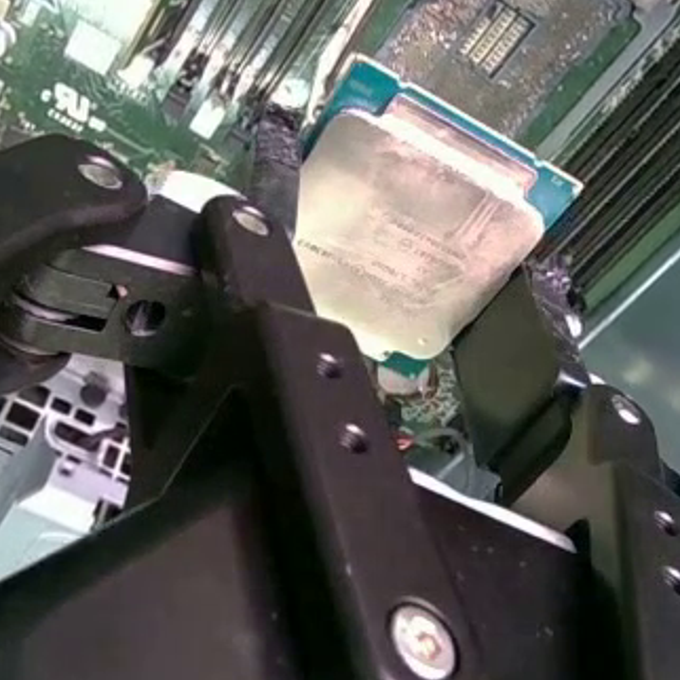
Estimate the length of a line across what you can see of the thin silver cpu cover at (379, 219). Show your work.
True span ≈ 4.1 cm
Endpoints: (303, 175), (496, 289)
Span in pixels = √((496 − 303)² + (289 − 175)²) = 224 px
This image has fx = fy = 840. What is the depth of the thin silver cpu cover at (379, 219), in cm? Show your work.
Depth = focal length × true span / span in pixels = 840 × 4.1 / 224 = 15.4 cm
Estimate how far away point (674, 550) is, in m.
0.09
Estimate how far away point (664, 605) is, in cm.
8.0
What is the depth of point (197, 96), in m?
0.24
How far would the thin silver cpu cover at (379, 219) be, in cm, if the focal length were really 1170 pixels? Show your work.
Depth = focal length × true span / span in pixels = 1170 × 4.1 / 224 = 21.4 cm
